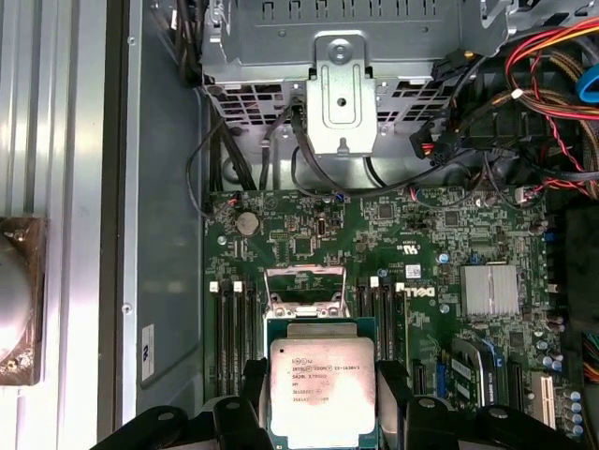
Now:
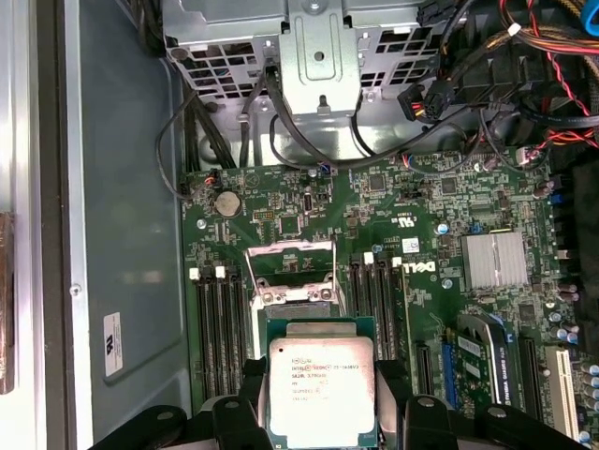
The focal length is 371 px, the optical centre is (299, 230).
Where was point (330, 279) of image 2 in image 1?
[338, 299]
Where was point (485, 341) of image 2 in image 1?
[475, 366]
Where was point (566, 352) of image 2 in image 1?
[550, 378]
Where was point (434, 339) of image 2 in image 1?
[430, 359]
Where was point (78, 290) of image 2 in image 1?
[128, 308]
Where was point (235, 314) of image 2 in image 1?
[248, 325]
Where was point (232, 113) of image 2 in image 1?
[254, 138]
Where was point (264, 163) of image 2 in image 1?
[282, 187]
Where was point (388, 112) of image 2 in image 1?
[400, 147]
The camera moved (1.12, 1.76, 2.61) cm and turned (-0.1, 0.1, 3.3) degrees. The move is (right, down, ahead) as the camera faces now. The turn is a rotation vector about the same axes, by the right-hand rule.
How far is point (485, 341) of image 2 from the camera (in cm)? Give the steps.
In image 1: (475, 366)
Lens distortion: small
Corrected for the turn = (475, 366) rotated by (0.1, -0.1, -3.3) degrees = (482, 355)
Shift in y = 355 - 341 = 14 px
Pixels from centre = 355 - 230 = 125 px
Depth = (focal length * move down - pixels from centre * move ahead) / shift = (371 * 1.76 - 125 * 2.61) / 14 = (652.96 - 326.25) / 14 = 326.71 / 14 = 23.3 cm
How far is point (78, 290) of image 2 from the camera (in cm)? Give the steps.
In image 1: (128, 308)
Lens distortion: small
Corrected for the turn = (128, 308) rotated by (0.1, -0.1, -3.3) degrees = (132, 317)
Shift in x = 132 - 78 = 54 px
Pixels from centre = 132 - 299 = -167 px
Depth = (focal length * move right - pixels from centre * move ahead) / shift = (371 * 1.12 - (-167) * 2.61) / 54 = (415.52 - (-435.87)) / 54 = 851.39 / 54 = 15.8 cm
